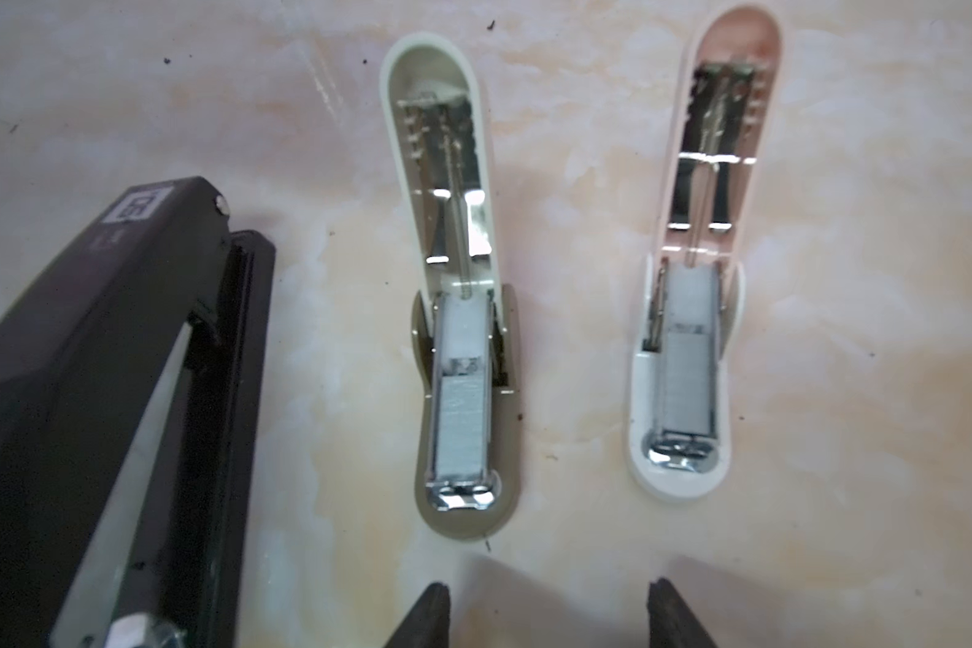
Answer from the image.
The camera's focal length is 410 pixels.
Give the horizontal offset in the image from the fingertips to the long black stapler at <88, 445>.
Options: right: 9.1 cm | left: 9.1 cm
left: 9.1 cm
up/down in my cam frame to face the long black stapler at <88, 445>
Options: down | up
up
How far forward, along the gripper's axis, is the long black stapler at <88, 445> from the tips of the jaws? [cm]
0.6 cm.
